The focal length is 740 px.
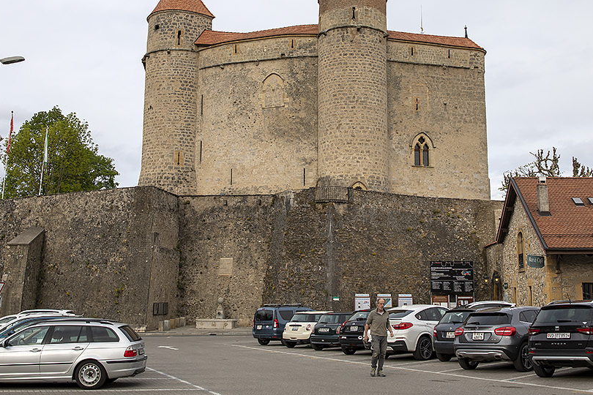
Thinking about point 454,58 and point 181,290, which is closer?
point 181,290

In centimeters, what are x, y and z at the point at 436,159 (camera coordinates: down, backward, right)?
(-248, -4706, 901)

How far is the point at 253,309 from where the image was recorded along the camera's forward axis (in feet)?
127

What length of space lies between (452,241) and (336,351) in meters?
15.1

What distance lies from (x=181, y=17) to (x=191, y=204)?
563 inches

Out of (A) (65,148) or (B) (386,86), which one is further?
(A) (65,148)

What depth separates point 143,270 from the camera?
37.4m

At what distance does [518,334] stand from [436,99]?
1285 inches

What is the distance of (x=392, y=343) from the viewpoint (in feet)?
67.1

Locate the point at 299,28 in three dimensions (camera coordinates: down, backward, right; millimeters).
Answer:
(-11230, -48347, 219)

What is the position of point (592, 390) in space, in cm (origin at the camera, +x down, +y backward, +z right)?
(334, -1290, 513)

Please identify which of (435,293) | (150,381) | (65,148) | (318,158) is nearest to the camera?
(150,381)

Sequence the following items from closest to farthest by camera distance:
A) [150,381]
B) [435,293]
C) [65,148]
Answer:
[150,381], [435,293], [65,148]

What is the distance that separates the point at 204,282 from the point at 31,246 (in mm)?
9434

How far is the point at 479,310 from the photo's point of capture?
17473 millimetres

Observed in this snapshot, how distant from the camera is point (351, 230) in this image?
36925 mm

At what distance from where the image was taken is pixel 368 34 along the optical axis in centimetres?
4383

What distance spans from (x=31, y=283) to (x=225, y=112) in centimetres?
1589

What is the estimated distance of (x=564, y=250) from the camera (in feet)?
81.0

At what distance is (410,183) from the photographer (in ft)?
152

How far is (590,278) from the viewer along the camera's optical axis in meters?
25.3

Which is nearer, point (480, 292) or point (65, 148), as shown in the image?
point (480, 292)

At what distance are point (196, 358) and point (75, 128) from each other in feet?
139
